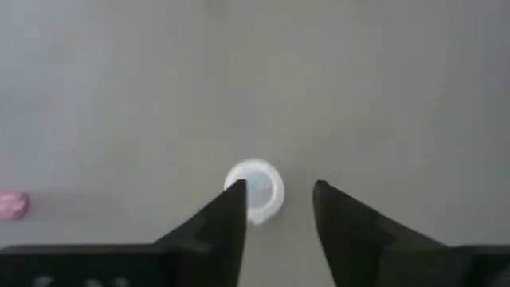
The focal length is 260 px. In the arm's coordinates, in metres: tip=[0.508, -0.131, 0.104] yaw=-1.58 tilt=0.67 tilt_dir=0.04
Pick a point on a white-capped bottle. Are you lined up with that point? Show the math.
White-capped bottle: at (255, 190)
Going straight down, the gripper lands at: (278, 198)
Error right in the picture ≈ -0.012 m
Error up in the picture ≈ 0.004 m
Picture right, in the arm's axes = (cos(yaw), sin(yaw)) = (cos(-1.58), sin(-1.58)) = (-0.009, -1.000)
Picture up, in the arm's axes = (-sin(yaw), cos(yaw)) = (1.000, -0.009)
Move = error right · picture right + error up · picture up = -0.012 · (-0.009, -1.000) + 0.004 · (1.000, -0.009) = (0.004, 0.012) m
Goal = tip + move = (0.508, -0.131) + (0.004, 0.012) = (0.512, -0.119) m
Length of the move = √(0.004² + 0.012²) = 0.013 m
Lined up (within 0.02 m)? 0.013 < 0.02, so yes
